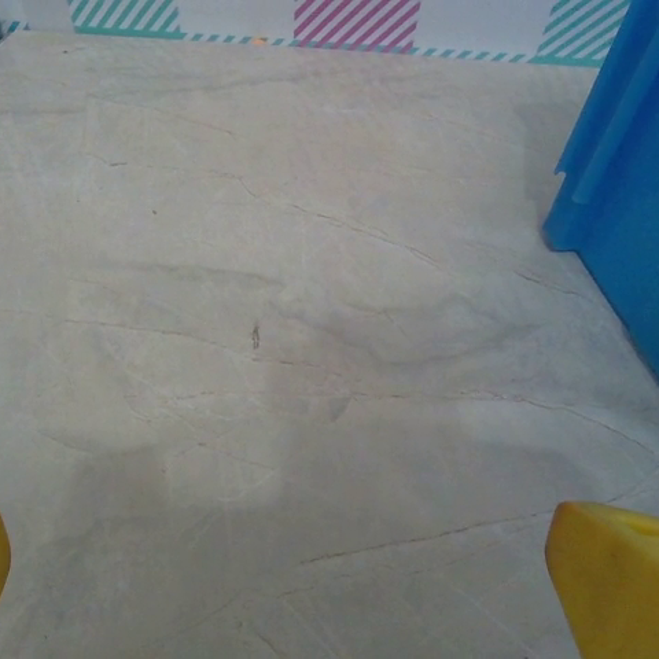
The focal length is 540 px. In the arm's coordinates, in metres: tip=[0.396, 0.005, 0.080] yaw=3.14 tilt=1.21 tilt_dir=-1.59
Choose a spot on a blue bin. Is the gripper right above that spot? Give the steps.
Blue bin: pixel (633, 209)
Going straight down, the gripper lands at: (268, 630)
Gap right in the image ≈ 0.132 m
Gap up in the image ≈ 0.125 m
Image right, in the arm's axes = (cos(yaw), sin(yaw)) = (cos(3.14), sin(3.14)) = (-1.000, 0.002)
Image up, in the arm's axes = (-sin(yaw), cos(yaw)) = (-0.002, -1.000)
Move = gap right × image right + gap up × image up = 0.132 × (-1.000, 0.002) + 0.125 × (-0.002, -1.000) = (-0.132, -0.125) m
New position = tip + move = (0.396, 0.005) + (-0.132, -0.125) = (0.264, -0.120) m
Length of the move = √((-0.132)² + (-0.125)²) = 0.182 m
Lined up (within 0.02 m)? 0.182 ≥ 0.02, so no
